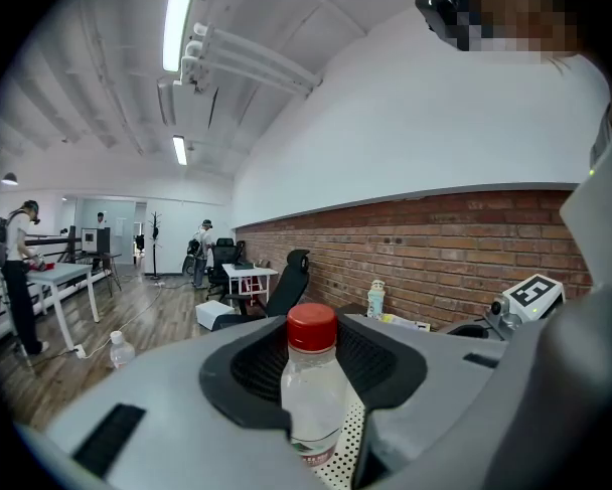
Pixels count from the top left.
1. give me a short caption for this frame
Gripper view of a bottle in a workshop
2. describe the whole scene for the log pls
A wide-angle view from a grey and black gripper shows a clear bottle between its jaws. Behind it is a large room with a wood-look floor, a white wall with brick along its lower part, and strip lights on the ceiling. There are desks, dark chairs and a few people further back.
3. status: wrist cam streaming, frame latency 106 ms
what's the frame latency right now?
The frame latency is 106 ms.
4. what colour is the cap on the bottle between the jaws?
Red
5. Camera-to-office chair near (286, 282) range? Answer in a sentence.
The office chair near (286, 282) sits about 1.29 m away.
